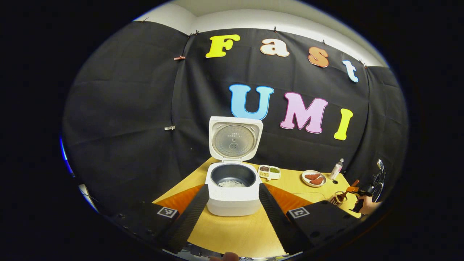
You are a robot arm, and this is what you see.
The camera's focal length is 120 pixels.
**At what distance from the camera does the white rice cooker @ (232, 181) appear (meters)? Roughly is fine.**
Somewhere near 0.56m.

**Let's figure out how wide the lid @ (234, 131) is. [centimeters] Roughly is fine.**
About 23cm.

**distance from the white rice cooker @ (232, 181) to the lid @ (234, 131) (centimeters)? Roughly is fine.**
roughly 30cm

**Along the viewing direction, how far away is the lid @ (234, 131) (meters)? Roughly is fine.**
The depth is 0.50m.

